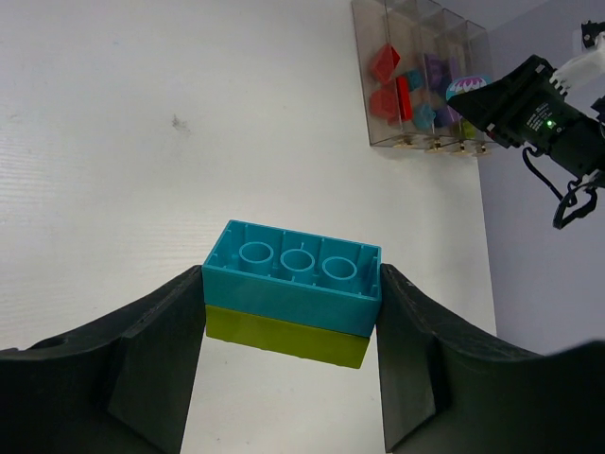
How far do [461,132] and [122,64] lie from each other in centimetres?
57.5

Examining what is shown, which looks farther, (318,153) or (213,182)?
(318,153)

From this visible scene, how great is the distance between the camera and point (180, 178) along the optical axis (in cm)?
36.3

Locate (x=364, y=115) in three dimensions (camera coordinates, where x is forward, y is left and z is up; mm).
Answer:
(542, -96, 172)

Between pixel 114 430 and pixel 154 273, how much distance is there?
0.281m

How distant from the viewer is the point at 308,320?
0.433 ft

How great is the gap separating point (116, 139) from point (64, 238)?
9.8 centimetres

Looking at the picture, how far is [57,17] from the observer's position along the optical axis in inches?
12.19

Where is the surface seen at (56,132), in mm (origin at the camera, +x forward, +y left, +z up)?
(302, 200, 83)

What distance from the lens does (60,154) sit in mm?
302

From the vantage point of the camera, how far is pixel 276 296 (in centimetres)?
12.9

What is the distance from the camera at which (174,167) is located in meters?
0.360

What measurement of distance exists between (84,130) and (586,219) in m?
0.777

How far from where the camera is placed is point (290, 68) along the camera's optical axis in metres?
0.463

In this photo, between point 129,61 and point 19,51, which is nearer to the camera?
point 19,51

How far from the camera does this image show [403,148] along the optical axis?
1.892 feet

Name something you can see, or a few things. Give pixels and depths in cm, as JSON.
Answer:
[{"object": "desk", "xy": [113, 188], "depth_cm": 32.5}]

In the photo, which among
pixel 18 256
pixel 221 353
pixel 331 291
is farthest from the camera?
pixel 221 353
